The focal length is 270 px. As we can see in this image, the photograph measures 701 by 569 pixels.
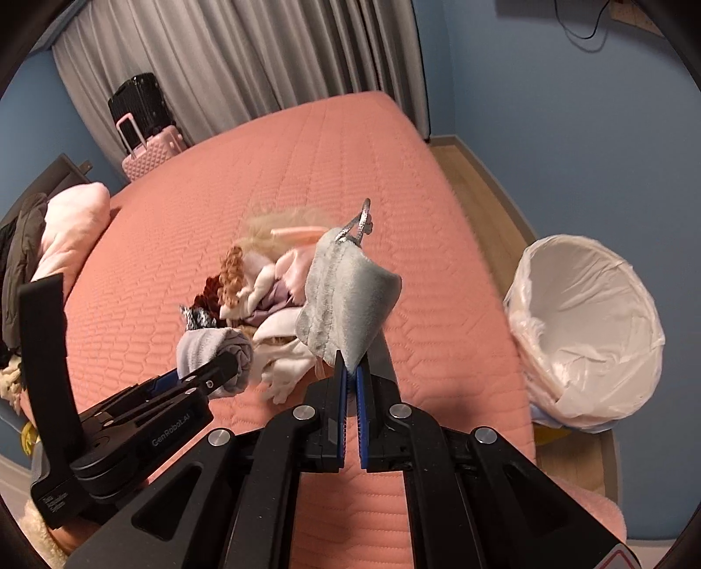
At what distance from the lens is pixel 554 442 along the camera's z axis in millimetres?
514

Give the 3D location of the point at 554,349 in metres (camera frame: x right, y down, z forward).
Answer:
(0.379, 0.103, 0.399)

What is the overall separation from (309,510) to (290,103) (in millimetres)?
1757

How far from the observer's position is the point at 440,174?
44.5 centimetres

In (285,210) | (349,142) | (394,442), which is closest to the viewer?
(394,442)

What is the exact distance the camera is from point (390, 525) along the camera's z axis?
0.167m

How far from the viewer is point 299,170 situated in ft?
1.753

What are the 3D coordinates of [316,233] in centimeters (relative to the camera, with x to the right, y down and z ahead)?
(-3.6, -6.0, 26.4)

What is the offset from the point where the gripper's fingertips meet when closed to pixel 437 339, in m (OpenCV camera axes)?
(0.085, 0.010, 0.132)

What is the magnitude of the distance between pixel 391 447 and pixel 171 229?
0.677m

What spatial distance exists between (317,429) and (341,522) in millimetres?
186

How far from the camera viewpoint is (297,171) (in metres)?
0.533

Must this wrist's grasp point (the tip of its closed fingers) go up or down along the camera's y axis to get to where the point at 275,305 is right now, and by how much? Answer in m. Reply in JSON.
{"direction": "up", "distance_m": 0.025}

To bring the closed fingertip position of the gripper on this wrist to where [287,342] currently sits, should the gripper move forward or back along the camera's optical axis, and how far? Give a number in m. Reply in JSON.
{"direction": "forward", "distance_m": 0.093}

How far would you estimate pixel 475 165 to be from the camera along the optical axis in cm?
124.8

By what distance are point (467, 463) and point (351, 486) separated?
180 millimetres

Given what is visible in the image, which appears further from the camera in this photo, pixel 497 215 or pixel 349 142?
pixel 497 215

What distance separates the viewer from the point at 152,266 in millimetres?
462

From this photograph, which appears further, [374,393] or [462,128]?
[462,128]

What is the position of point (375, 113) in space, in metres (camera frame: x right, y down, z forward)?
(0.073, -0.563, 0.707)

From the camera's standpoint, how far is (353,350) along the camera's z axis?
4.33 inches

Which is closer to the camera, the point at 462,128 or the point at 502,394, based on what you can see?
the point at 502,394

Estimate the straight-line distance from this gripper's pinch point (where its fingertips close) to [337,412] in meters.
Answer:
0.047

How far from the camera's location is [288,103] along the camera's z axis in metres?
1.291

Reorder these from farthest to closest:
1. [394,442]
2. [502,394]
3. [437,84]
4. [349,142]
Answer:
[437,84]
[349,142]
[502,394]
[394,442]

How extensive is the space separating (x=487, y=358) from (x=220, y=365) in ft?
0.777

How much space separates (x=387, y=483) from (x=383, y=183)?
1.424 feet
